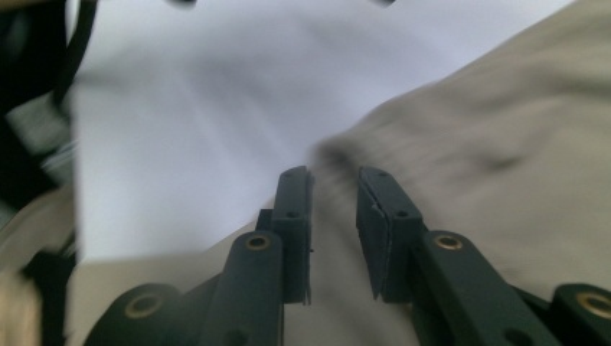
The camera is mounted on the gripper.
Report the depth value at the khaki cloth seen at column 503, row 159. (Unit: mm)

165

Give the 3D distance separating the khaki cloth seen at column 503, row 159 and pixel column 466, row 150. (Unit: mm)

19

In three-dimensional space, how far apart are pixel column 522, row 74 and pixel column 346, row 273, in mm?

169

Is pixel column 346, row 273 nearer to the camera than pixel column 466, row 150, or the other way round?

pixel column 346, row 273

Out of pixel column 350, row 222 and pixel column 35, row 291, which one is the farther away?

pixel column 35, row 291

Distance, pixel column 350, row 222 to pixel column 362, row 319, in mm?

45

